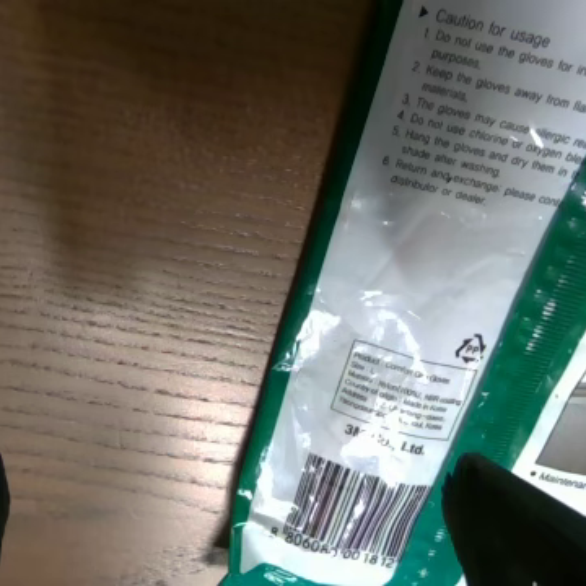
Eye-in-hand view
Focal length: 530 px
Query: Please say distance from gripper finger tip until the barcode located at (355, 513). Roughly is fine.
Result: Distance is 7 centimeters.
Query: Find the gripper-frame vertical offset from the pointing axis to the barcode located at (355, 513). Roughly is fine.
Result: It's 5 centimeters down.
